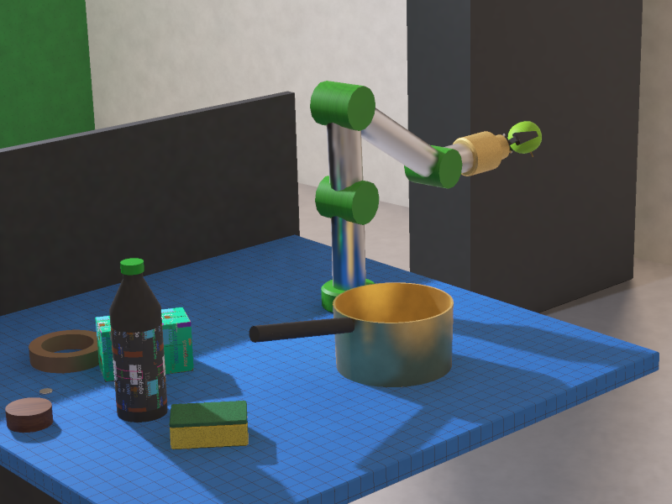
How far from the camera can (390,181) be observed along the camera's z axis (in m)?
5.274

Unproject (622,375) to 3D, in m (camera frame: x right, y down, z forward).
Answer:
(0.403, 0.175, 2.170)

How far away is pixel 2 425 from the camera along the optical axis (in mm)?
2031

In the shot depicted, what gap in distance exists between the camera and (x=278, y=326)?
2023 millimetres

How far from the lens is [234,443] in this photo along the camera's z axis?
6.385 feet

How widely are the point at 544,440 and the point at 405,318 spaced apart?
1.278 metres

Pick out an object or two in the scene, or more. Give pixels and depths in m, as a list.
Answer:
- cylinder [28,415]: 2.001 m

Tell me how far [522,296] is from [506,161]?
395 mm

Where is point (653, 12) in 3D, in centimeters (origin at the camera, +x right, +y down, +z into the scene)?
(90.9, -68.7, 441.3)

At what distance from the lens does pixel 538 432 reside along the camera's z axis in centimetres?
348.4

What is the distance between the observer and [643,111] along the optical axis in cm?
451.5

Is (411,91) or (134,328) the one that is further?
(411,91)

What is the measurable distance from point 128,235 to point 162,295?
12.9 cm

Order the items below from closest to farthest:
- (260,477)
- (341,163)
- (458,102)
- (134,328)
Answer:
(260,477) < (134,328) < (341,163) < (458,102)

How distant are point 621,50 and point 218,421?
101.15 inches

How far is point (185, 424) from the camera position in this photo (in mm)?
1934

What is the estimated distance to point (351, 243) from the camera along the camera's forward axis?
2.378 metres

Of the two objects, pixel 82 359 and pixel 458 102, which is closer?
pixel 82 359
